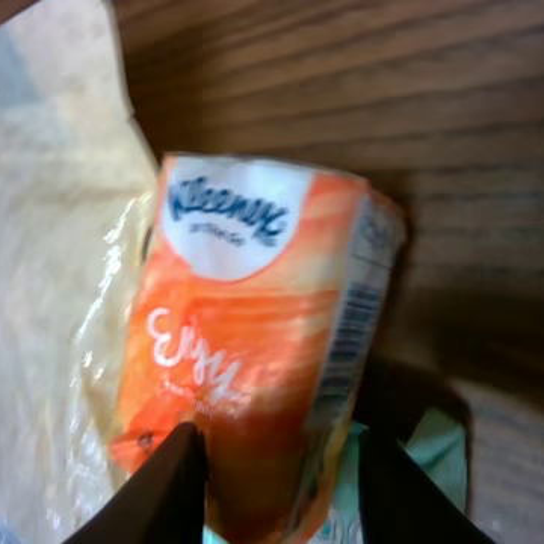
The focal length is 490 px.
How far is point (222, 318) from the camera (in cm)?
8.9
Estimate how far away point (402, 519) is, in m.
0.063
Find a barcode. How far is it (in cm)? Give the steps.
Location: (364, 296)
Edge pixels: (327, 419), (367, 286)
Size in the image = sqrt((367 - 327)^2 + (419 - 286)^2) = 139 px
Physical size: about 2.6 cm
Distance from the camera = focal length * physical size / size in the image = 490 * 2.6 / 139 = 9.2 cm
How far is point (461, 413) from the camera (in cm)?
11.2
